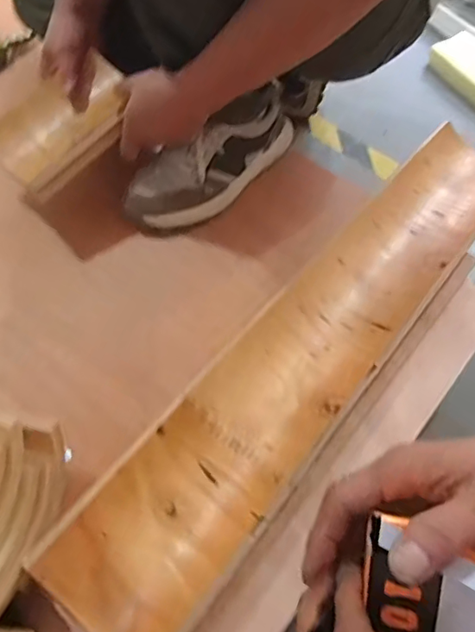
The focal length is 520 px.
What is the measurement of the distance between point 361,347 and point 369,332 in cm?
2.2

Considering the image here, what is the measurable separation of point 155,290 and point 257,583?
33.7 centimetres

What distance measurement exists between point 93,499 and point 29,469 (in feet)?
0.21

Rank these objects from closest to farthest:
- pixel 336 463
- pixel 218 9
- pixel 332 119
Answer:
1. pixel 218 9
2. pixel 336 463
3. pixel 332 119

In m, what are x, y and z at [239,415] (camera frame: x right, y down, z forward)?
(0.003, 0.103, 0.561)

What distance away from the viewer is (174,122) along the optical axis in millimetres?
594

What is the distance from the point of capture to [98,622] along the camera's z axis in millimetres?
463

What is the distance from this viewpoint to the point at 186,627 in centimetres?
46.6

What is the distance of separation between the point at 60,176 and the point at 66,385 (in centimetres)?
24.9

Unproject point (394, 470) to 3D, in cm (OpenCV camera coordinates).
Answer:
(8.7, 8.5, 29.6)

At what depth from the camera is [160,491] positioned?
0.52 metres

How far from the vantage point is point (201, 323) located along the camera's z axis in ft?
2.08

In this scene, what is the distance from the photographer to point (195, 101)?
0.57 metres

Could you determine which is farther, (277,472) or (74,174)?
(74,174)

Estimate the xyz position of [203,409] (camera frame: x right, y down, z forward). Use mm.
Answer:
(-35, 97, 555)

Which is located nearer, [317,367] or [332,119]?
[317,367]

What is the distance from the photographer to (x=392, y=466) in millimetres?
299

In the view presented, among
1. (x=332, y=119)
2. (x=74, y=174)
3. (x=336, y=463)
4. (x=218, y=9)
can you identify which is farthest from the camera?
(x=332, y=119)

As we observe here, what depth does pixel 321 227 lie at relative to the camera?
75.6 centimetres

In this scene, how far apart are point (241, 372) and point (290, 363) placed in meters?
0.06

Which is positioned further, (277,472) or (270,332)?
(270,332)

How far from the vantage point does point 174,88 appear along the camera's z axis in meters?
0.56

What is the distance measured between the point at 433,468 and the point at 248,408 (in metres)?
0.29
